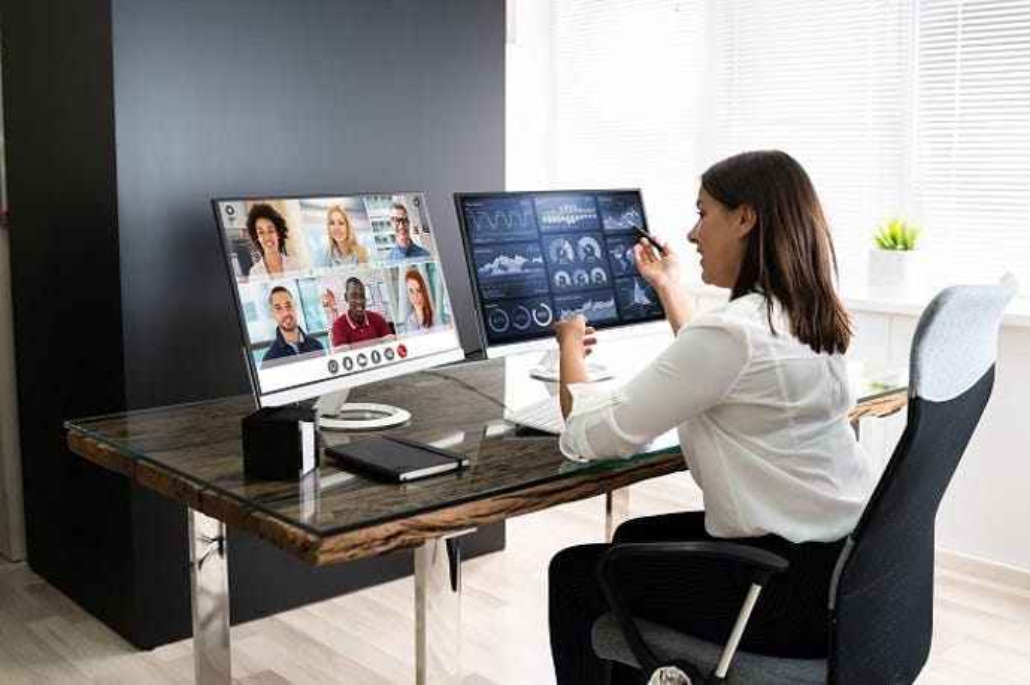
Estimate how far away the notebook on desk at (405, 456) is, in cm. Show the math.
Edges: (327, 448), (462, 470)
Physical size: about 22.9 cm
Apparent size = sqrt((462 - 327)^2 + (470 - 448)^2) = 137 px
Focal length: about 1150 px
Depth = focal length * physical size / apparent size = 1150 * 22.9 / 137 = 192.2 cm
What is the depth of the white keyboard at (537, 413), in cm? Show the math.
Edges: (504, 418), (563, 418)
Physical size: about 11.8 cm
Apparent size = 563 - 504 = 59 px
Depth = focal length * physical size / apparent size = 1150 * 11.8 / 59 = 230.0 cm
